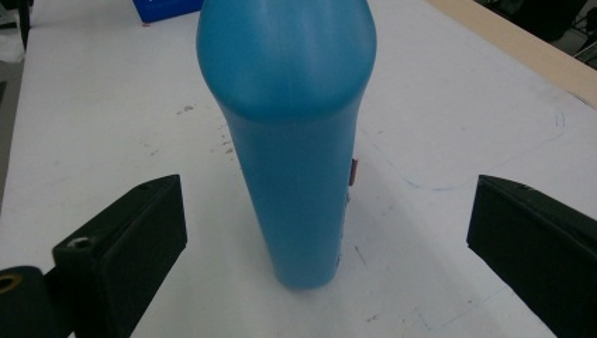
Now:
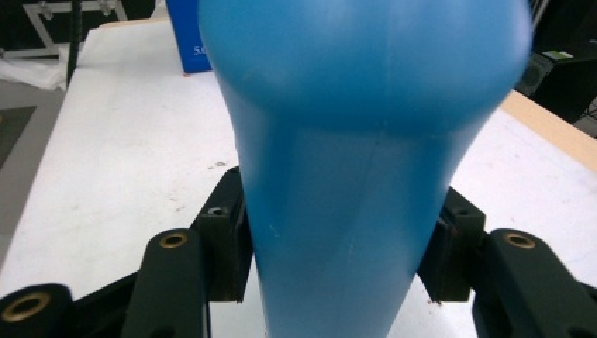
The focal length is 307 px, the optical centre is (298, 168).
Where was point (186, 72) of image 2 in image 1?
[145, 22]
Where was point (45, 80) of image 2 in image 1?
[9, 53]
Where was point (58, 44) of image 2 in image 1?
[12, 10]
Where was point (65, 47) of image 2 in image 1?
[17, 11]
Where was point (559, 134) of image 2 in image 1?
[520, 45]
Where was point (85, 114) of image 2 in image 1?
[48, 76]
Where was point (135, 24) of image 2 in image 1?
out of view
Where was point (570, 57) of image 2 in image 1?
out of view
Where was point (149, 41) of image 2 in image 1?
out of view
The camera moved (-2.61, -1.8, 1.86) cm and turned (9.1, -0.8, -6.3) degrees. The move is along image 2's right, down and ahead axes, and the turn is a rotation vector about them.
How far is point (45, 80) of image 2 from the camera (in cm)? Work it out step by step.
In image 1: (9, 53)
Lens distortion: small
With the camera's turn undone = (9, 53) rotated by (-9.1, 0.8, 6.3) degrees = (42, 79)
Shift in x = 42 - 45 = -3 px, too small to triangulate
Estimated depth ≈ 160.0 cm
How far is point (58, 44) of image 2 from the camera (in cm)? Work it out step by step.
In image 1: (12, 10)
Lens distortion: small
With the camera's turn undone = (12, 10) rotated by (-9.1, 0.8, 6.3) degrees = (54, 42)
Shift in x = 54 - 58 = -4 px, too small to triangulate
Estimated depth ≈ 163.4 cm
